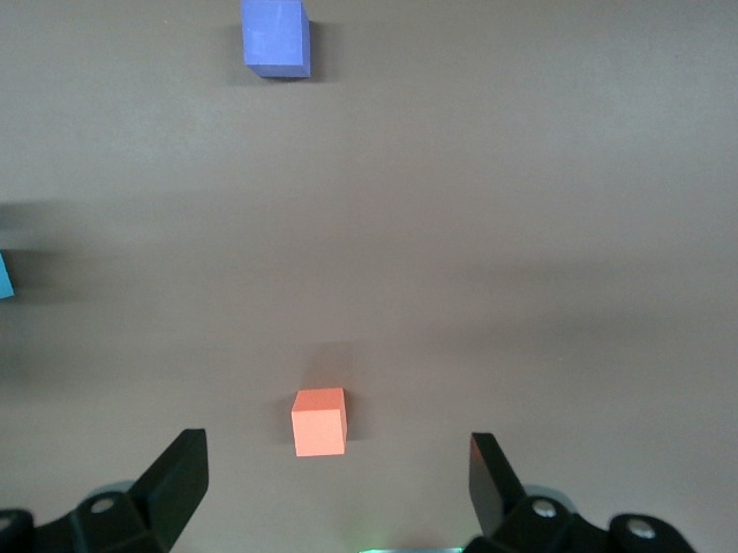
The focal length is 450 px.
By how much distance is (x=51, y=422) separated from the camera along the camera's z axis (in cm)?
60.4

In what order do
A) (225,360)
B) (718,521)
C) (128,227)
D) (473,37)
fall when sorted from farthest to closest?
(718,521), (225,360), (128,227), (473,37)

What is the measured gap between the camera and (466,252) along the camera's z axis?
0.557 meters

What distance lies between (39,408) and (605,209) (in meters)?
0.785

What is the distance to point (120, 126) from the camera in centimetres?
52.0

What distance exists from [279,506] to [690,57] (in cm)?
77.8

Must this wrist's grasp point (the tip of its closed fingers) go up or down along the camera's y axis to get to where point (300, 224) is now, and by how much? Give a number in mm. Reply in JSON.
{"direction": "up", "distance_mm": 126}

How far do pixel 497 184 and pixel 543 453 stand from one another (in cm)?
37.9

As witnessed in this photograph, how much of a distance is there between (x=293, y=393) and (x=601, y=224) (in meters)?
0.451

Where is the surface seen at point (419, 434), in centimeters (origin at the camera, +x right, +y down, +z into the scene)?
(6.5, 21.6, 61.4)

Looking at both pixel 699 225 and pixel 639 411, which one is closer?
pixel 699 225

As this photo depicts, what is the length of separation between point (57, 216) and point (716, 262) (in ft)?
2.710

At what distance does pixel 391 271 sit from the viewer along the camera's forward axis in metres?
0.561

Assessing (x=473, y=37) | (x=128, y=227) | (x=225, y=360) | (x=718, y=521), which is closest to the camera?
(x=473, y=37)

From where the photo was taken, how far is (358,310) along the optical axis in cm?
57.2

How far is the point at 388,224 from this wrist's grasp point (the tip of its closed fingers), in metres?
0.406

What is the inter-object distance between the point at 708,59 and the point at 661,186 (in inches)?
5.74

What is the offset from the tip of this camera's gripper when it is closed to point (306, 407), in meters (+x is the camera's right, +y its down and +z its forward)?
(-0.071, 0.101, 0.392)

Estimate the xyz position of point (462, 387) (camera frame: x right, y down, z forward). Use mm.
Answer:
(122, 147, 598)

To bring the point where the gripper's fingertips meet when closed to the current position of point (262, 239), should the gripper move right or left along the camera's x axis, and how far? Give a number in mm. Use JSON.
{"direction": "left", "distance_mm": 125}

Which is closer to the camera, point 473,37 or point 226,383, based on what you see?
point 473,37

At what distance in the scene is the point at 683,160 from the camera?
0.532 meters

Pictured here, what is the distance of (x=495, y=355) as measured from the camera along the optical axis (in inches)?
23.14

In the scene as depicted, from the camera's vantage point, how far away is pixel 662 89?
51.4 centimetres

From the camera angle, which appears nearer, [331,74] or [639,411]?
[331,74]

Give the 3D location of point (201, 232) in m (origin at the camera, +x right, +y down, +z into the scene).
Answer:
(-0.210, -0.057, 0.549)

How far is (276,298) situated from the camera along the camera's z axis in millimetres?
569
